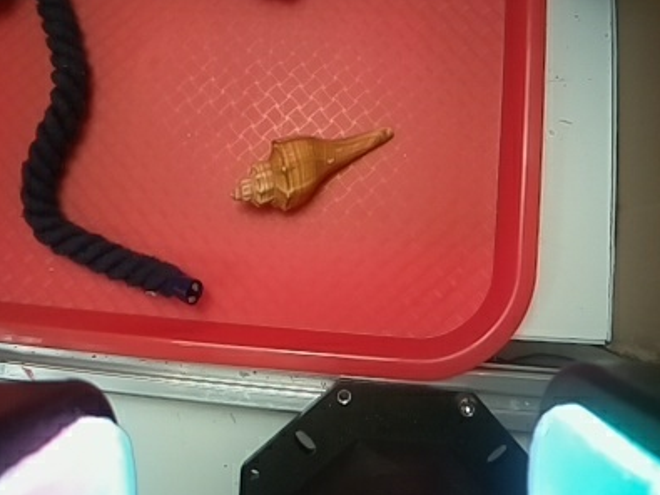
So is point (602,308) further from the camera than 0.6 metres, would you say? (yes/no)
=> no
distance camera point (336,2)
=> roughly 0.298 metres
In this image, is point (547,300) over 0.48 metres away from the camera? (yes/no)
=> no
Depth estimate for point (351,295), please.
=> roughly 0.294 metres
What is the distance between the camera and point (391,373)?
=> roughly 0.288 metres
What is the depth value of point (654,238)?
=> roughly 0.266 metres
